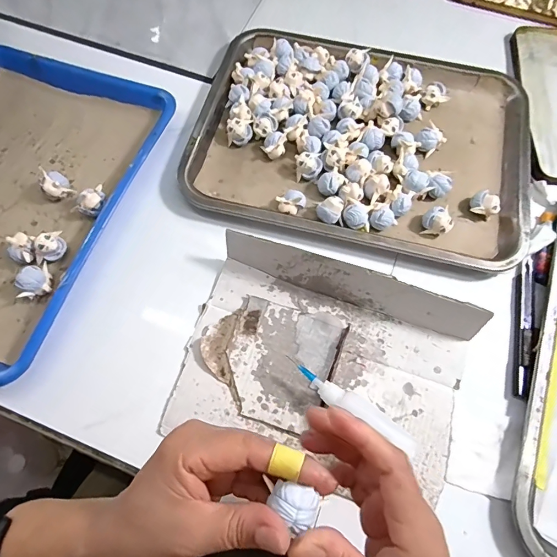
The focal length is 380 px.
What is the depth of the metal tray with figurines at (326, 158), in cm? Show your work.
Endpoints: (193, 126), (529, 194)
True size ~ 36.8 cm
Size in pixels = sqrt((529 - 193)**2 + (194 - 126)**2) = 343 px
Depth = focal length * true size / size in pixels = 380 * 36.8 / 343 = 40.8 cm
